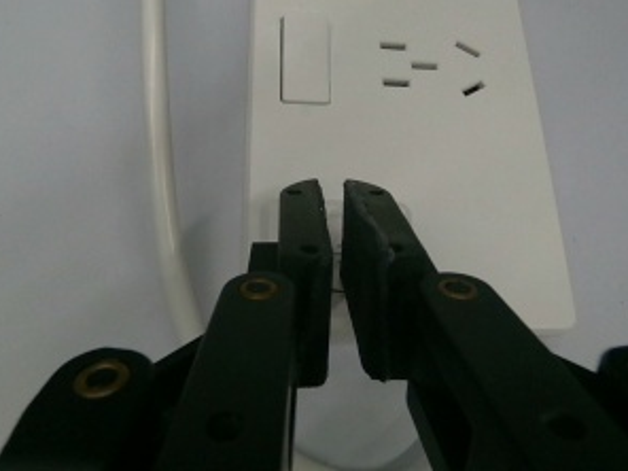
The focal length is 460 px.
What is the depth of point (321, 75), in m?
0.129
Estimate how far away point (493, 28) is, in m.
0.139
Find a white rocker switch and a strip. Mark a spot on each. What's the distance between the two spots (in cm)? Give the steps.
White rocker switch: pixel (306, 60), depth ≈ 13.0 cm
Strip: pixel (402, 130), depth ≈ 12.3 cm
Difference in the image plane ≈ 3.3 cm
Depth difference = 13.0 − 12.3 = 0.7 cm
Distance = √(difference in the image plane² + depth difference²) = √(3.3² + 0.7²) = 3.4 cm
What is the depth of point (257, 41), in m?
0.131
